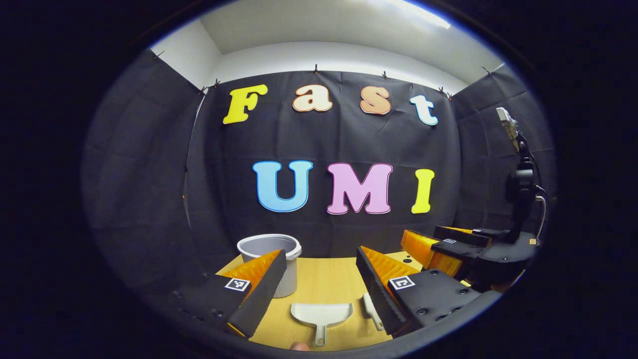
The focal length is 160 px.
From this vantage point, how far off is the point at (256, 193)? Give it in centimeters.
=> The camera is 60.2 centimeters from the point at (256, 193).
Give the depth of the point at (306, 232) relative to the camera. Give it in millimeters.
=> 599 millimeters from the camera.
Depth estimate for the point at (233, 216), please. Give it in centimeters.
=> Close to 59.6 centimeters.
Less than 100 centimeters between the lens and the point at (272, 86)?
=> Yes.
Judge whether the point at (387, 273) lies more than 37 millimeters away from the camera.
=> Yes.
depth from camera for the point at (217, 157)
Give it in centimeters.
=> About 59.8 centimeters from the camera.
